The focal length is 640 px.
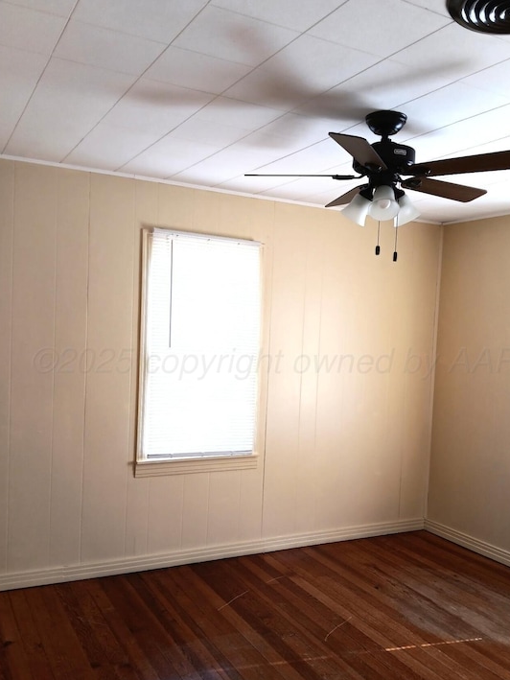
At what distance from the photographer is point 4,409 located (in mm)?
3993

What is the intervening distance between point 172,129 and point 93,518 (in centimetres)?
255

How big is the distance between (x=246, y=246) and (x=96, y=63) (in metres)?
2.30

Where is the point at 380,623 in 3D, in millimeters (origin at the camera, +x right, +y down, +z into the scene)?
(741, 1681, 3697)

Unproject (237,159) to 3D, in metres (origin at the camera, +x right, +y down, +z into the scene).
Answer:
(-0.10, -1.05, 3.76)

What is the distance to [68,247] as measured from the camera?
415 cm

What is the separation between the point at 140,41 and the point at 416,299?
146 inches

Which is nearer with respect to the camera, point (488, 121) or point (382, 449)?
point (488, 121)

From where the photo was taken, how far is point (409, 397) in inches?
214

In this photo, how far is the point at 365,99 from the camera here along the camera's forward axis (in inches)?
106

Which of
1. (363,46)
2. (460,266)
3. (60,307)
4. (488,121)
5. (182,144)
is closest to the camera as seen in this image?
(363,46)

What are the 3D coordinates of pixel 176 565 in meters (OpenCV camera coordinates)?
(-0.56, 1.61, 4.51)

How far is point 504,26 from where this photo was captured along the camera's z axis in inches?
78.4

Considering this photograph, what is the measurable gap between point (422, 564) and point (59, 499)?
2.66 metres

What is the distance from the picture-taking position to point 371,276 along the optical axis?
17.1 feet

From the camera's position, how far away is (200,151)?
362 centimetres

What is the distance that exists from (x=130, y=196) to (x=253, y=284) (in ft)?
3.49

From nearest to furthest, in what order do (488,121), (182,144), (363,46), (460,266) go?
(363,46) < (488,121) < (182,144) < (460,266)

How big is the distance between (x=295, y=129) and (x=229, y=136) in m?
0.38

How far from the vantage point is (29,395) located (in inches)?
160

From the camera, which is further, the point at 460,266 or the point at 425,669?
the point at 460,266

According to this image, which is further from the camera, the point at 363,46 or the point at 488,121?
the point at 488,121

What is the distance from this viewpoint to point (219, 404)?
463cm
